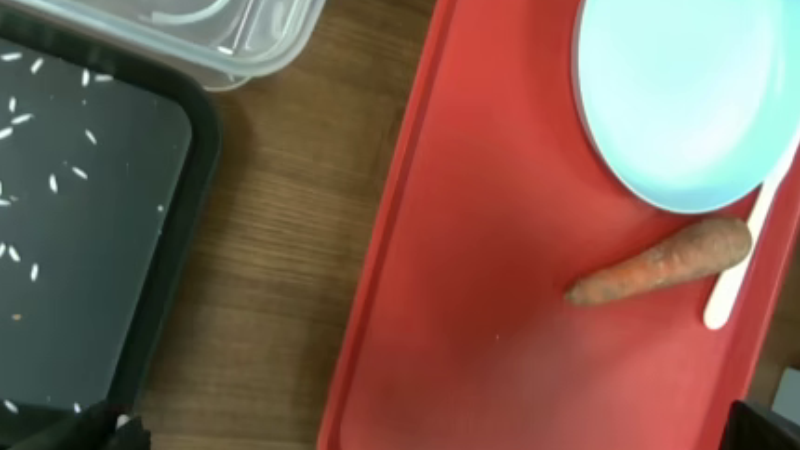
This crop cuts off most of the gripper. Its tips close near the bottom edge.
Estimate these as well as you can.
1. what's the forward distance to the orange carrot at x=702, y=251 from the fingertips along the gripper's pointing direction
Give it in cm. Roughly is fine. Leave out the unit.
24
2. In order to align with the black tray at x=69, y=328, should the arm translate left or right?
left
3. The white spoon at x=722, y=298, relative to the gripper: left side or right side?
right
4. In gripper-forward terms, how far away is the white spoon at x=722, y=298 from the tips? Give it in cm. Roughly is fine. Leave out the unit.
27
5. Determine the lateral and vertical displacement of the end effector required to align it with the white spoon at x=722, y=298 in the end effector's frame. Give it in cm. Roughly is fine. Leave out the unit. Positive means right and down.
[19, 15]
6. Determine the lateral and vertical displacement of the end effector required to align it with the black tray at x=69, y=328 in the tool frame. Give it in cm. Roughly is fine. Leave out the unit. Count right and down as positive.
[-16, 8]
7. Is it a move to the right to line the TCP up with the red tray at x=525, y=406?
Yes
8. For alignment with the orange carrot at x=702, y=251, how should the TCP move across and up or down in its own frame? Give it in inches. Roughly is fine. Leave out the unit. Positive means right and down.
[6, 4]
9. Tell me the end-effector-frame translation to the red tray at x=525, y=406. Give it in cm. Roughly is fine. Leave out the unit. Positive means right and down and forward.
[6, 19, 20]
